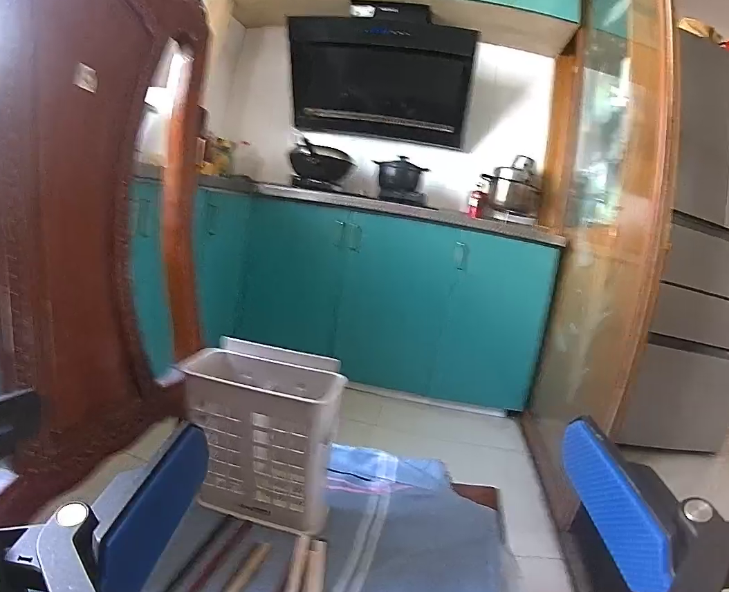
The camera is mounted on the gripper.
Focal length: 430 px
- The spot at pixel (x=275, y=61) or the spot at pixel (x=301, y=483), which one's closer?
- the spot at pixel (x=301, y=483)
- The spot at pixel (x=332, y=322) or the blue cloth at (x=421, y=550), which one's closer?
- the blue cloth at (x=421, y=550)
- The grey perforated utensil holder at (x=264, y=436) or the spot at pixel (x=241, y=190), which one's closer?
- the grey perforated utensil holder at (x=264, y=436)
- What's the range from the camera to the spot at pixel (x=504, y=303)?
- about 1.66 m
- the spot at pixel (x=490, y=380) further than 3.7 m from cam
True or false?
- false
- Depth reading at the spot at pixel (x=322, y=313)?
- about 1.80 m
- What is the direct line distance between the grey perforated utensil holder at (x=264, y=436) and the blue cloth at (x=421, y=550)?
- about 0.19 m
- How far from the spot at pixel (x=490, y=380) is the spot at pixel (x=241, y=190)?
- about 1.30 m
